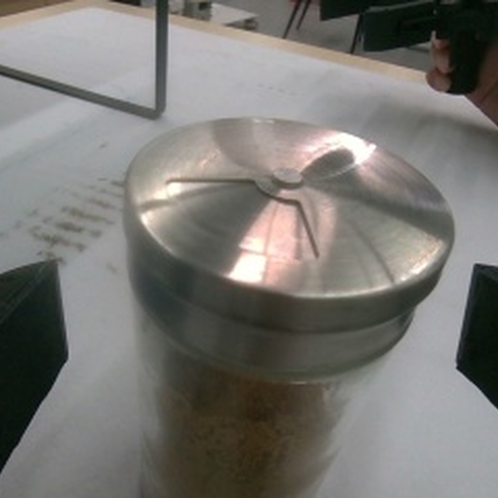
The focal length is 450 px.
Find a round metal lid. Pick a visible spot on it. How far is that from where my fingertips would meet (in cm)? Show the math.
Where the fingertips would meet: pixel (252, 279), depth ≈ 11.4 cm
Round metal lid: pixel (291, 229), depth ≈ 5.9 cm
Forward = object depth - fingertip depth = 5.9 - 11.4 = -5.5 cm
Right of the fingertips ≈ 0.1 cm
Down from the fingertips ≈ -1.0 cm
Straight-line distance = √(forward² + right² + down²) = √((-5.5)² + 0.1² + (-1.0)²) = 5.6 cm
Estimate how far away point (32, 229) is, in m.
0.211
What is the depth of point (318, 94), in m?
0.380
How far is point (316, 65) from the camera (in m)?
0.439
